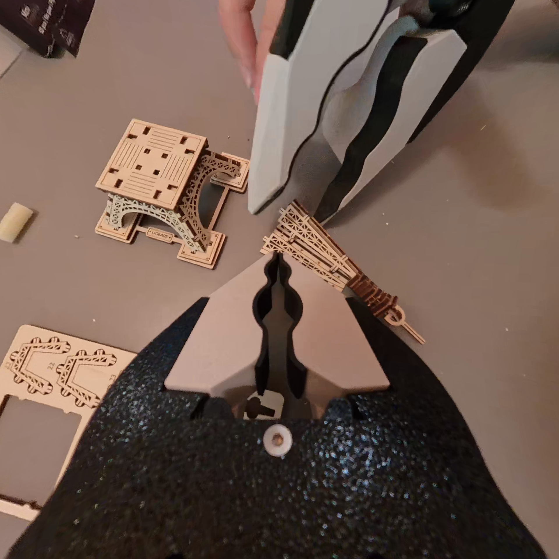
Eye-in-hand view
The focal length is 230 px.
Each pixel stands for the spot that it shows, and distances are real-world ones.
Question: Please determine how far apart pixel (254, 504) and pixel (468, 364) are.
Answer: Roughly 15.7 cm.

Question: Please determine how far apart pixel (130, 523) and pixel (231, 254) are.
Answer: Roughly 13.1 cm.

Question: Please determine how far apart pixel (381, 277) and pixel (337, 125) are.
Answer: Roughly 9.8 cm.

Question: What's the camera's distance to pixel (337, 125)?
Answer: Roughly 14.2 cm.

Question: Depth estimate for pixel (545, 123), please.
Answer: Around 18.2 cm.

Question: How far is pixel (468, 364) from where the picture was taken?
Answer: 14.2 cm from the camera.

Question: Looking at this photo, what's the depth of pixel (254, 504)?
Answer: 4.1 cm.

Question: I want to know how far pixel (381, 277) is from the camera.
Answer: The depth is 15.4 cm.

